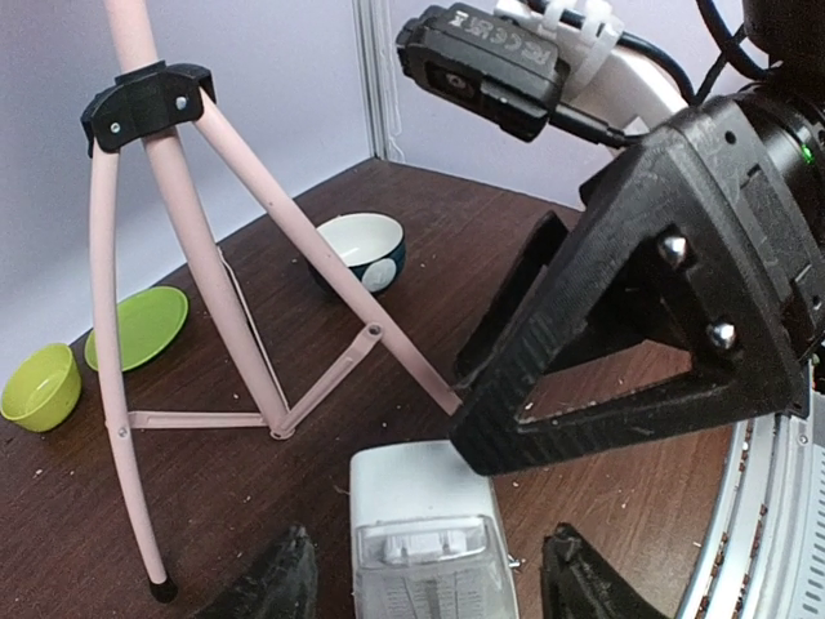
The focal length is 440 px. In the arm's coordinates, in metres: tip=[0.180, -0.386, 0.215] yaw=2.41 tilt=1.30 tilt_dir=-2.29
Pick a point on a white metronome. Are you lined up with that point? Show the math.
White metronome: at (428, 534)
Spot straight below the gripper: (428, 549)
Gap right in the image ≈ 0.000 m
Gap up in the image ≈ 0.003 m
Image right, in the arm's axes = (cos(yaw), sin(yaw)) = (cos(2.41), sin(2.41)) = (-0.744, 0.668)
Image up, in the arm's axes = (-sin(yaw), cos(yaw)) = (-0.668, -0.744)
Move = gap right × image right + gap up × image up = 0.000 × (-0.744, 0.668) + 0.003 × (-0.668, -0.744) = (-0.002, -0.002) m
Goal = tip + move = (0.180, -0.386) + (-0.002, -0.002) = (0.178, -0.388) m
Distance to move = √((-0.002)² + (-0.002)²) = 0.003 m
Lined up (within 0.02 m)? 0.003 < 0.02, so yes
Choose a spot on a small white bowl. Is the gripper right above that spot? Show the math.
Small white bowl: at (368, 239)
Spot straight below the gripper: (428, 549)
Gap right in the image ≈ -0.077 m
Gap up in the image ≈ 0.406 m
Image right, in the arm's axes = (cos(yaw), sin(yaw)) = (cos(2.41), sin(2.41)) = (-0.744, 0.668)
Image up, in the arm's axes = (-sin(yaw), cos(yaw)) = (-0.668, -0.744)
Move = gap right × image right + gap up × image up = -0.077 × (-0.744, 0.668) + 0.406 × (-0.668, -0.744) = (-0.214, -0.353) m
Goal = tip + move = (0.180, -0.386) + (-0.214, -0.353) = (-0.034, -0.739) m
Distance to move = √((-0.214)² + (-0.353)²) = 0.413 m
Lined up (within 0.02 m)? 0.413 ≥ 0.02, so no
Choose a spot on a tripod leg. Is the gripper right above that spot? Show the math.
Tripod leg: at (105, 164)
Spot straight below the gripper: (428, 549)
Gap right in the image ≈ -0.137 m
Gap up in the image ≈ 0.118 m
Image right, in the arm's axes = (cos(yaw), sin(yaw)) = (cos(2.41), sin(2.41)) = (-0.744, 0.668)
Image up, in the arm's axes = (-sin(yaw), cos(yaw)) = (-0.668, -0.744)
Move = gap right × image right + gap up × image up = -0.137 × (-0.744, 0.668) + 0.118 × (-0.668, -0.744) = (0.023, -0.179) m
Goal = tip + move = (0.180, -0.386) + (0.023, -0.179) = (0.203, -0.565) m
Distance to move = √(0.023² + (-0.179)²) = 0.180 m
Lined up (within 0.02 m)? 0.180 ≥ 0.02, so no
